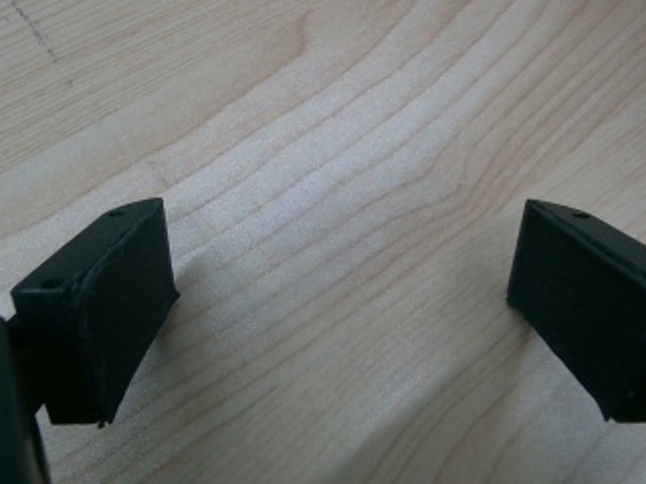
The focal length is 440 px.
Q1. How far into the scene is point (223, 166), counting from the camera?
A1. About 11.8 centimetres from the camera.

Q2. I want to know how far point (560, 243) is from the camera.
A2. The camera is 8.2 centimetres from point (560, 243).

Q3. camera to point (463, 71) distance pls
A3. Looks like 13.5 centimetres.

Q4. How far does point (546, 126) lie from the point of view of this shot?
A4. Maybe 12.8 centimetres.

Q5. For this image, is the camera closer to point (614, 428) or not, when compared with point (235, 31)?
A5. Yes.

